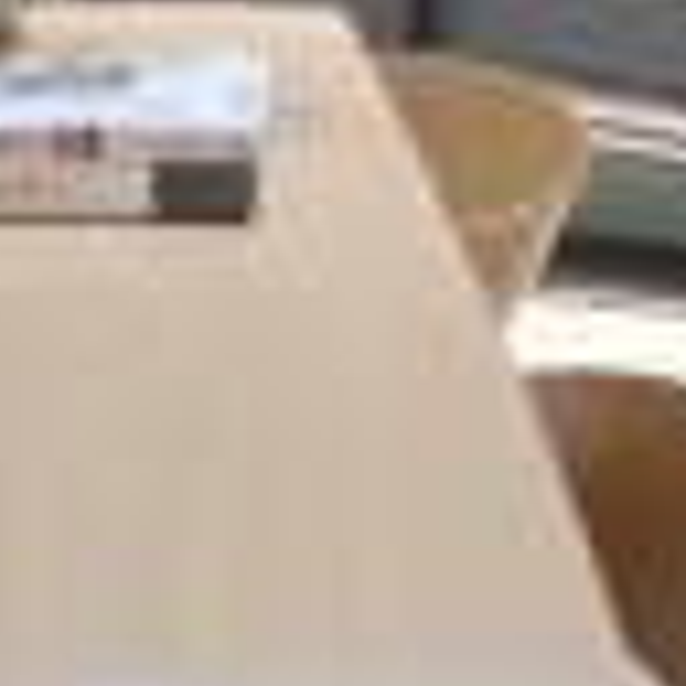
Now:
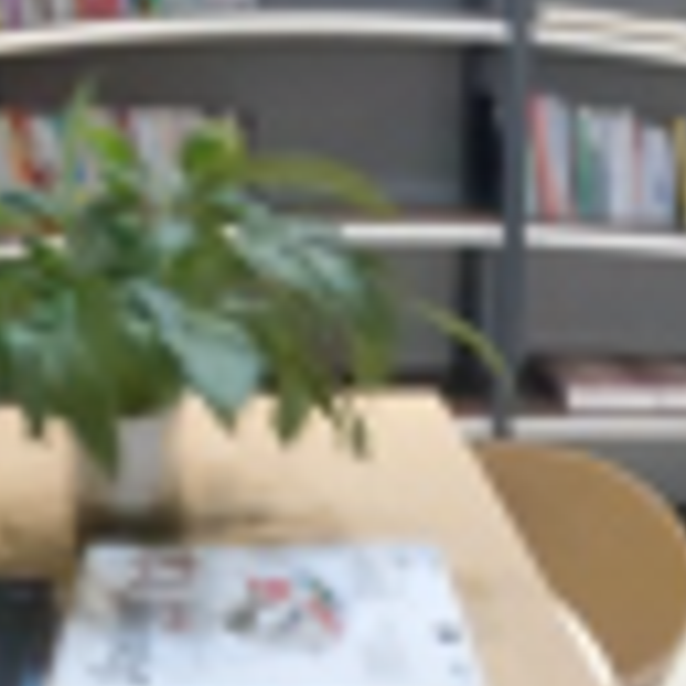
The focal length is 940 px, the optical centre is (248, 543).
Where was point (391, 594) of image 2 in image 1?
[193, 72]
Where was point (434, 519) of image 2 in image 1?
[295, 75]
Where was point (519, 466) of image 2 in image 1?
[420, 77]
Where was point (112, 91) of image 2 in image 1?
out of view
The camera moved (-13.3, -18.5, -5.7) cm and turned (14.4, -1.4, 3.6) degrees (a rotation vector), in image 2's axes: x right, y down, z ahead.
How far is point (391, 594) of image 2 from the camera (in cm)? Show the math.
In image 1: (193, 72)
Lens distortion: too large to triangulate
Depth by eye ≈ 65.5 cm
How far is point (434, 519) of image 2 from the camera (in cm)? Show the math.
In image 1: (295, 75)
Lens distortion: too large to triangulate
Depth by eye ≈ 86.5 cm
